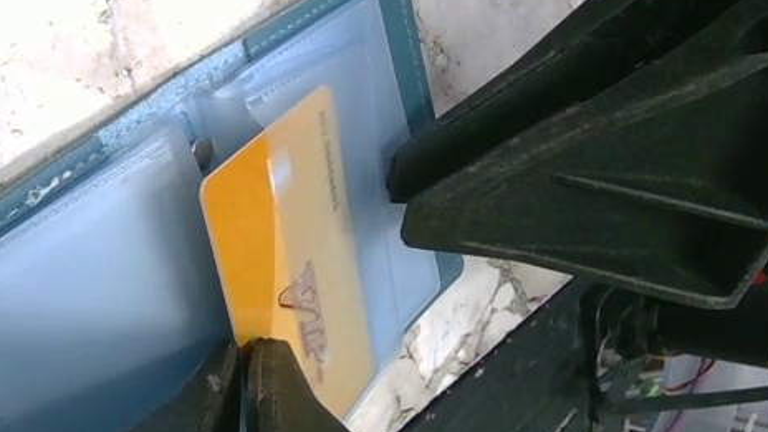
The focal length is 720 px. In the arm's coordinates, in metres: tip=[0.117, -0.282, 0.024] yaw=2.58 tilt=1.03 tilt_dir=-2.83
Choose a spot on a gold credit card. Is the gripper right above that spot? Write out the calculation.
Gold credit card: pixel (277, 189)
Where the gripper would land: (192, 338)
Gap right in the image ≈ 0.011 m
Gap up in the image ≈ 0.034 m
Image right, in the arm's axes = (cos(yaw), sin(yaw)) = (cos(2.58), sin(2.58)) = (-0.846, 0.533)
Image up, in the arm's axes = (-sin(yaw), cos(yaw)) = (-0.533, -0.846)
Move = gap right × image right + gap up × image up = 0.011 × (-0.846, 0.533) + 0.034 × (-0.533, -0.846) = (-0.027, -0.023) m
New position = tip + move = (0.117, -0.282) + (-0.027, -0.023) = (0.090, -0.305) m
Distance to move = √((-0.027)² + (-0.023)²) = 0.035 m
Lined up (within 0.02 m)? 0.035 ≥ 0.02, so no
